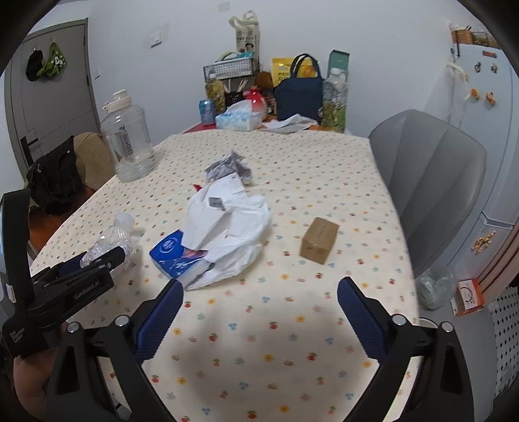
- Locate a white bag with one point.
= (234, 227)
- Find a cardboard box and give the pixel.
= (319, 240)
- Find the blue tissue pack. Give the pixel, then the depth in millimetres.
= (175, 256), 194 mm
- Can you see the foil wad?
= yes
